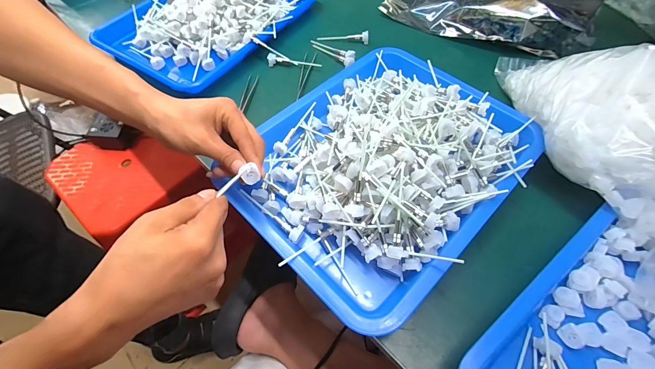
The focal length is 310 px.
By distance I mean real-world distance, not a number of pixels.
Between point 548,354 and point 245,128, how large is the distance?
12.97 inches

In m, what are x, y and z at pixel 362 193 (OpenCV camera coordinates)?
(0.034, 0.009, 0.303)

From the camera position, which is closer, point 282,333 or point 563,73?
point 563,73

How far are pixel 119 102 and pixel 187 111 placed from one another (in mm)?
71

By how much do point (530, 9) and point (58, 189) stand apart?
97.8cm

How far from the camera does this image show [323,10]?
23.55 inches

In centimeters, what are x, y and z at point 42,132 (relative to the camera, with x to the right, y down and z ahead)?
(-82.1, -15.0, 90.3)

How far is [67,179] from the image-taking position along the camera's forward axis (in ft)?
2.365

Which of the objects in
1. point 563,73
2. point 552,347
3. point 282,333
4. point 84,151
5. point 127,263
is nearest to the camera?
point 127,263

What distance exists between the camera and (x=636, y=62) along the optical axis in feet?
1.053

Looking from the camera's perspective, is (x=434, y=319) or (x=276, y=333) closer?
(x=434, y=319)

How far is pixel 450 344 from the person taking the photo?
0.283 metres

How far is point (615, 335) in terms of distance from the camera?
274 mm

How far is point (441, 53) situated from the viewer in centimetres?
53.3

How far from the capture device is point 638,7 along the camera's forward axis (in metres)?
0.547

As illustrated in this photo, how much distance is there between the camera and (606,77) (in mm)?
326

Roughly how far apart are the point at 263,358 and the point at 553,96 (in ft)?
1.785

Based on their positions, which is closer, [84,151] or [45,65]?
[45,65]

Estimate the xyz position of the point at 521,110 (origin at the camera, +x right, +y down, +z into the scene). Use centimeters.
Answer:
(24.9, -9.5, 40.2)

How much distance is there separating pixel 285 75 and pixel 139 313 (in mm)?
392

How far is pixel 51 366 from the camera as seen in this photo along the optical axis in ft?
0.610

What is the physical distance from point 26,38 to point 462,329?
484 millimetres

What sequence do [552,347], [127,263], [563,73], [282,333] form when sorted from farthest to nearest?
[282,333]
[563,73]
[552,347]
[127,263]
